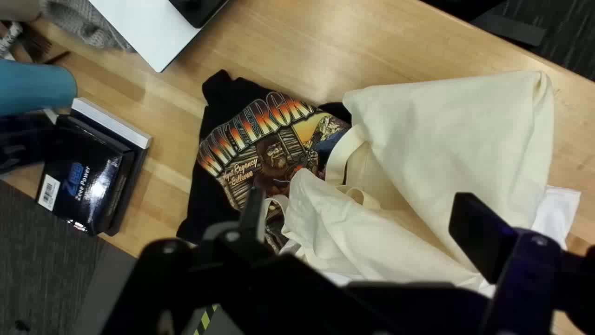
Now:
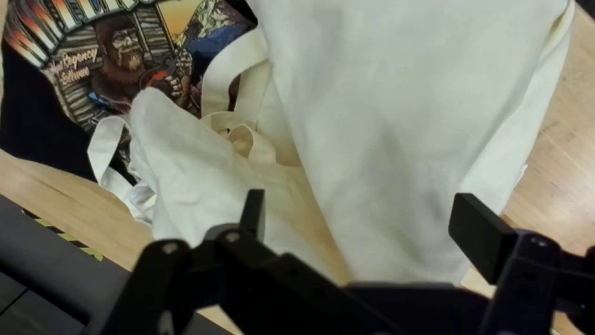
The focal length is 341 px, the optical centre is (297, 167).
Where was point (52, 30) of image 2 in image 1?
[229, 151]
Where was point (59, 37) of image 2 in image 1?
[233, 155]
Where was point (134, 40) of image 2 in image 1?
[280, 149]
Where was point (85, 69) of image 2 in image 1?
[250, 172]
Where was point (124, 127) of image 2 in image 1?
[273, 204]
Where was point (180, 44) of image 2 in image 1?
[309, 147]
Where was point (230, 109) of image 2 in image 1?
[344, 183]
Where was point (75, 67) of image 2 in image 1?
[243, 172]
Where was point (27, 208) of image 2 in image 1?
hidden
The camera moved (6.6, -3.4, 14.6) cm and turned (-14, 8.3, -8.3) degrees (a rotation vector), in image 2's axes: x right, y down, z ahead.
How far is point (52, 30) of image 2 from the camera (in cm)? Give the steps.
Same point in image 1: (229, 151)
Lens distortion: small
Without the rotation = (229, 151) rotated by (14, -8.3, 8.3) degrees = (181, 48)
Shift in x = 181 − 52 = 129 px
Pixels from centre = 181 − 297 = -116 px
Depth = (focal length × move right − pixels from centre × move ahead) ÷ shift = (341 × 6.6 − (-116) × 14.6) ÷ 129 = (2250.6 − (-1693.6)) ÷ 129 = 3944.2 ÷ 129 = 30.6 cm
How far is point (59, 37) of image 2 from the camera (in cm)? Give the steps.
Same point in image 1: (233, 155)
Lens distortion: small
Without the rotation = (233, 155) rotated by (14, -8.3, 8.3) degrees = (185, 53)
Shift in x = 185 − 59 = 126 px
Pixels from centre = 185 − 297 = -112 px
Depth = (focal length × move right − pixels from centre × move ahead) ÷ shift = (341 × 6.6 − (-112) × 14.6) ÷ 126 = (2250.6 − (-1635.2)) ÷ 126 = 3885.8 ÷ 126 = 30.8 cm
